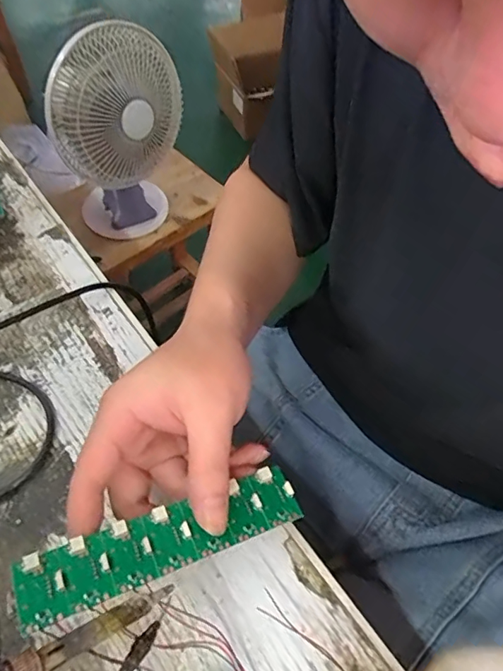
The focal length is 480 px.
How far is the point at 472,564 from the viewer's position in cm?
35.3

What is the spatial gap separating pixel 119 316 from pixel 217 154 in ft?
4.90

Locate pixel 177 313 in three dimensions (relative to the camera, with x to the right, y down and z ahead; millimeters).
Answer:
(-166, -50, 1082)

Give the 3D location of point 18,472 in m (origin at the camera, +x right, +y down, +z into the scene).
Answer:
(-0.147, 0.086, 0.302)

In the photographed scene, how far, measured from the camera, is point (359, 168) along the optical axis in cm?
30.6

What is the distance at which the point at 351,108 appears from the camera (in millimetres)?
292

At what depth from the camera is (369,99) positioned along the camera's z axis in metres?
0.28

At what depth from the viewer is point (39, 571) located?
217mm

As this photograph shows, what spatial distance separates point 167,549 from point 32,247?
0.28 metres

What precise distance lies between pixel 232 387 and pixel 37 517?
0.478 ft

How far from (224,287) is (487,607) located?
28.7 cm

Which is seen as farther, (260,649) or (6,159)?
(6,159)

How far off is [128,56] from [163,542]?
627 mm

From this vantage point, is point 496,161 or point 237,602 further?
point 237,602

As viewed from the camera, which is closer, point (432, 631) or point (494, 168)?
point (494, 168)

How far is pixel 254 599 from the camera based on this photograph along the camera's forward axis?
0.26m

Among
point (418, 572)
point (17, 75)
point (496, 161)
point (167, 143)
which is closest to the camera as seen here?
point (496, 161)

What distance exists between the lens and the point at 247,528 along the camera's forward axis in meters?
0.25

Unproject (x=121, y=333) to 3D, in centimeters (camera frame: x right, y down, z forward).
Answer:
(-9.7, -0.2, 36.0)

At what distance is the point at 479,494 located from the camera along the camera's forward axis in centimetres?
39.8

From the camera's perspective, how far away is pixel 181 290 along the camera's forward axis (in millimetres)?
1135

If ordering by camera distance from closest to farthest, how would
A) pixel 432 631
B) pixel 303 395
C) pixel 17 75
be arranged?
pixel 432 631, pixel 303 395, pixel 17 75

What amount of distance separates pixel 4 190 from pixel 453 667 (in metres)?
0.47
